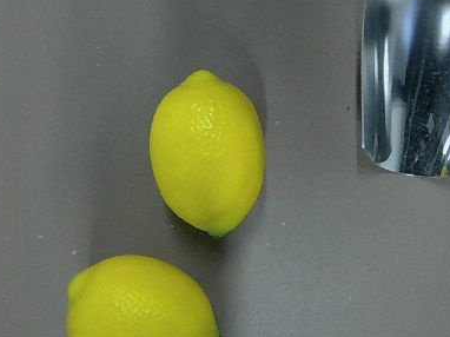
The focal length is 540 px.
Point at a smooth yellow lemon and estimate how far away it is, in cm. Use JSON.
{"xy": [141, 321], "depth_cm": 28.6}
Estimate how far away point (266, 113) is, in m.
0.348
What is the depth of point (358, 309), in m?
0.341
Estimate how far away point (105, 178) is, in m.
0.350
